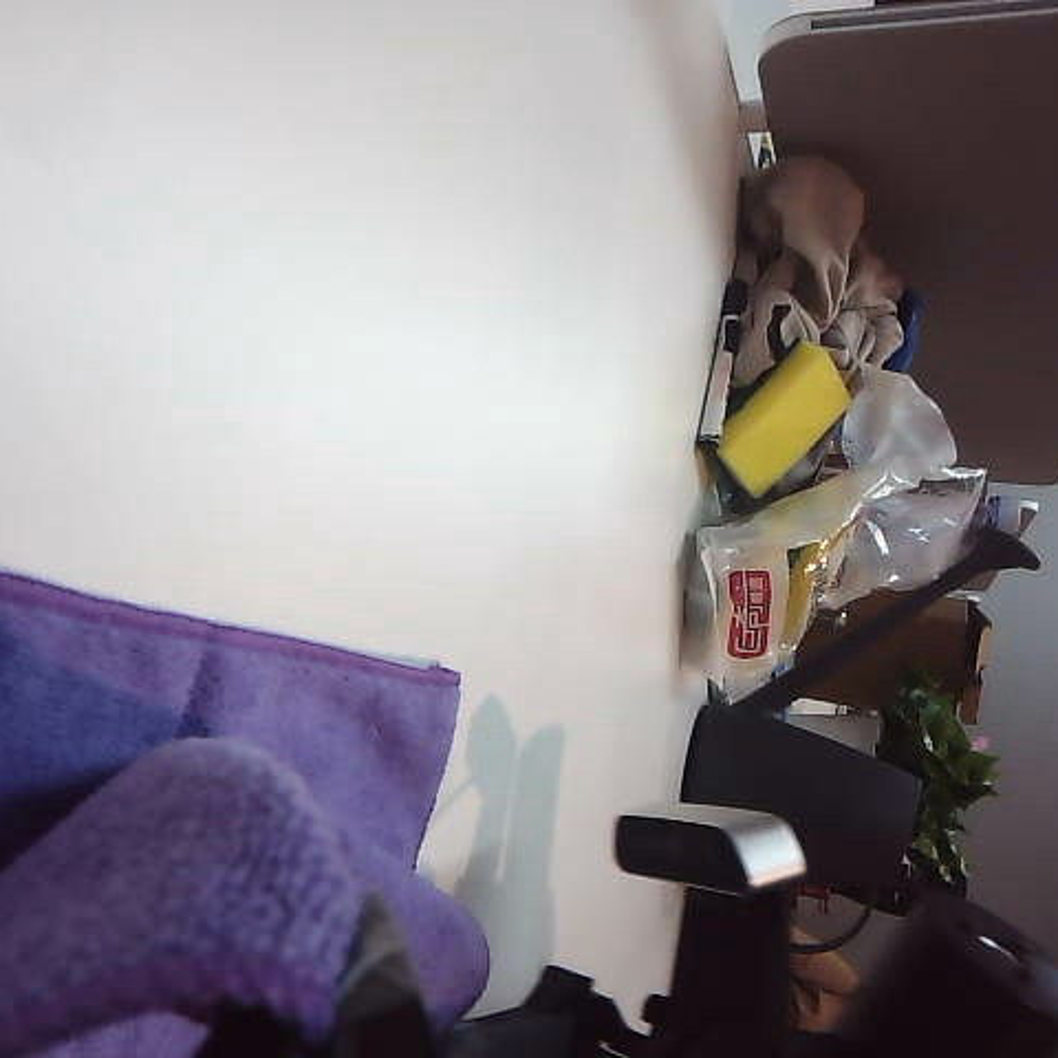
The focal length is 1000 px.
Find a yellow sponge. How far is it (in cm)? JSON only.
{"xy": [783, 413], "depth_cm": 74.1}
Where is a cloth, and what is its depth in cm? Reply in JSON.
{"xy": [45, 750], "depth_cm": 19.2}
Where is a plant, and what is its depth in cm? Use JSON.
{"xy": [937, 759], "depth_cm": 141.4}
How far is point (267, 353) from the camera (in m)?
0.245
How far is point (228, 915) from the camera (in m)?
0.133
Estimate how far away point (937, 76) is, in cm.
64.3
